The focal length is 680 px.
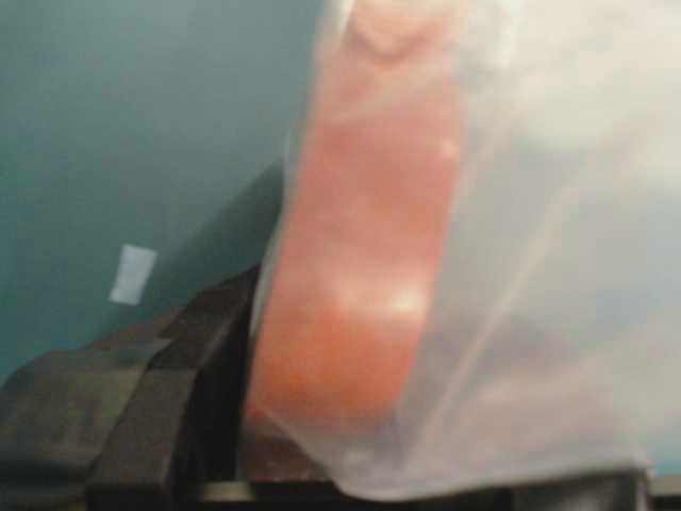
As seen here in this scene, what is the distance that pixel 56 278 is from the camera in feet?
0.519

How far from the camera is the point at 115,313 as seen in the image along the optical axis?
15.8cm

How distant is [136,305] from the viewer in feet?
0.523

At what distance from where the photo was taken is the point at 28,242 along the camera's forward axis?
0.160m

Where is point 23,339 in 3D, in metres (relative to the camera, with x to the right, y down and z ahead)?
(-0.069, 0.020, 0.153)

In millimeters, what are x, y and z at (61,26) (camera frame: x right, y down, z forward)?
(-71, -59, 178)

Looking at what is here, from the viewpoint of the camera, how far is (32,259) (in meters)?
0.159

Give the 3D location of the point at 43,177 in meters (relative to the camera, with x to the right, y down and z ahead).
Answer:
(-0.069, -0.018, 0.165)

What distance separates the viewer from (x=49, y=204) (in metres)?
0.163

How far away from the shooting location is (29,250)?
159 millimetres

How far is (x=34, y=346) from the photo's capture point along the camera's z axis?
153 mm

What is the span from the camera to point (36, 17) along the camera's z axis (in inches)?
7.04
